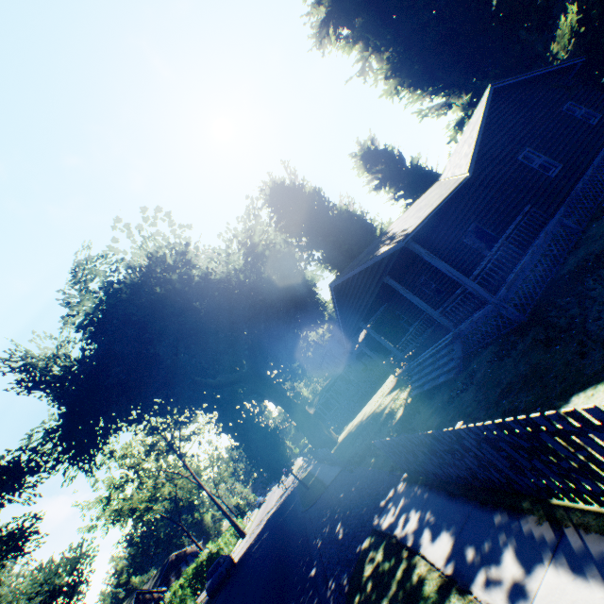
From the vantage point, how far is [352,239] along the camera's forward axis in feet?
80.4

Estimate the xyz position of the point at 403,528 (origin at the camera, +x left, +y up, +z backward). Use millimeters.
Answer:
(-2127, -4739, -6332)

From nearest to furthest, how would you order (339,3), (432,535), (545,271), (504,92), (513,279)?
(432,535) < (513,279) < (545,271) < (504,92) < (339,3)

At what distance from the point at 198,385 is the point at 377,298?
832 inches

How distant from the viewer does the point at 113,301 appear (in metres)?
22.5

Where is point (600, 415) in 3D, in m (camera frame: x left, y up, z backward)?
(-2.38, -0.90, -2.40)

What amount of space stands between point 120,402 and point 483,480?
30264mm

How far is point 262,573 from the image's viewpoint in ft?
50.1

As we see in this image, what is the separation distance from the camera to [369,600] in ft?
17.9

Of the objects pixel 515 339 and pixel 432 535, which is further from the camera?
pixel 515 339

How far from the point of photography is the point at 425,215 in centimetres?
1058

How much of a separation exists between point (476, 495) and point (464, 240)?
496 inches

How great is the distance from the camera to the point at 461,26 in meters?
18.3

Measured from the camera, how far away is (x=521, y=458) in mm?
3646

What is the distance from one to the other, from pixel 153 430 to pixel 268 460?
13124 millimetres

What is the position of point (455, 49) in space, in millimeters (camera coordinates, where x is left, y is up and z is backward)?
(-9760, 16066, -19219)

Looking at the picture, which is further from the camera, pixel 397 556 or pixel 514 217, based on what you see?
pixel 514 217

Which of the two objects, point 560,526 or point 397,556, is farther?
point 397,556

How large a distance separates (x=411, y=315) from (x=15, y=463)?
103ft

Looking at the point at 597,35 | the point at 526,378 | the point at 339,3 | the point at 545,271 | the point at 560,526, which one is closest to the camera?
the point at 560,526

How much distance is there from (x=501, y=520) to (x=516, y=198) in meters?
11.9

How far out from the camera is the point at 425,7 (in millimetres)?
19016

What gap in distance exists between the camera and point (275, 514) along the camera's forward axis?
30.5 metres
